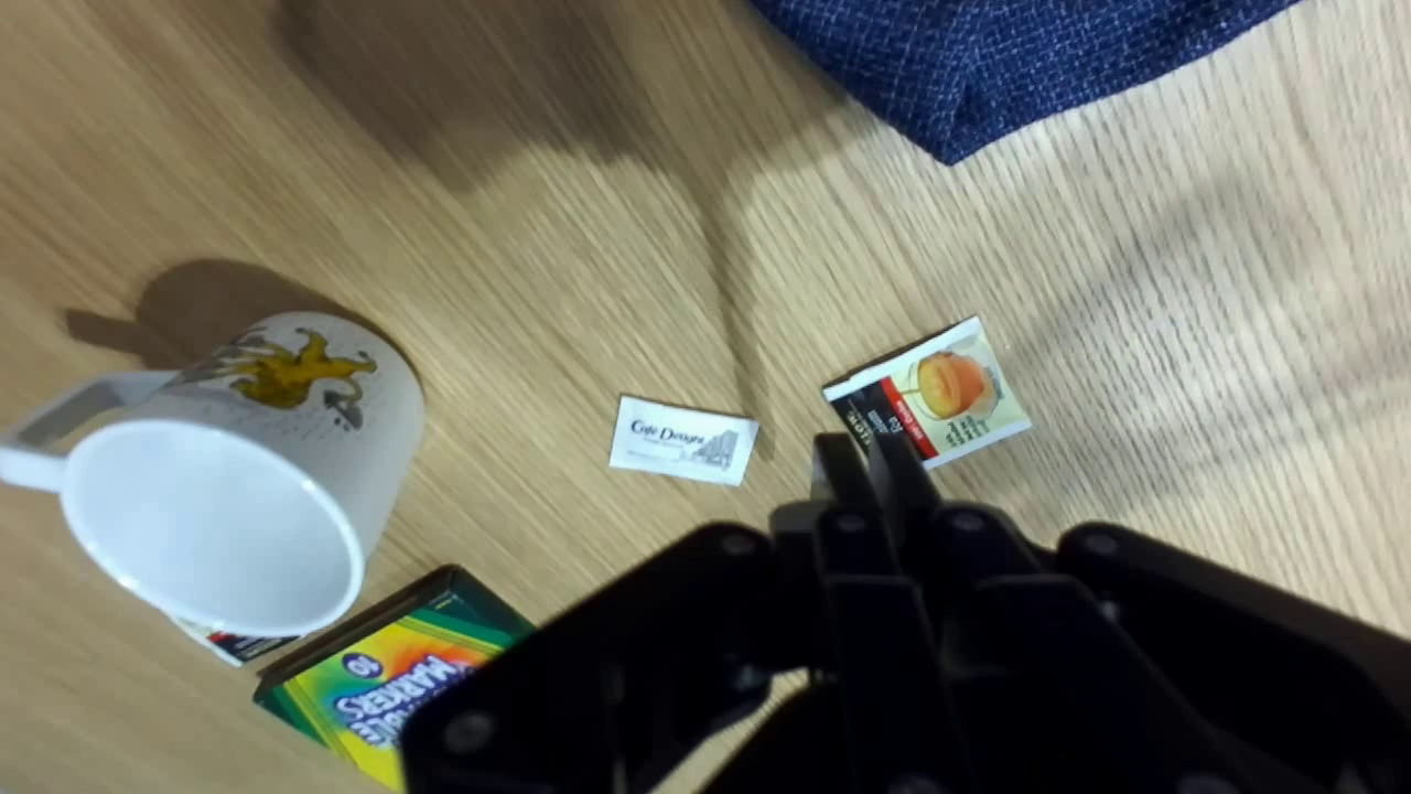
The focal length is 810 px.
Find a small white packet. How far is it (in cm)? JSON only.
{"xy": [684, 440], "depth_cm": 33.2}
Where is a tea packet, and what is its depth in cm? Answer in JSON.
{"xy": [955, 387], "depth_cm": 30.9}
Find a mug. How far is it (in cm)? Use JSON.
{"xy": [292, 403], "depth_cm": 26.0}
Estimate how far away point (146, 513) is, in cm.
27.8
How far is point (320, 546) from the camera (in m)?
0.30
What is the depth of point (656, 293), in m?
0.30
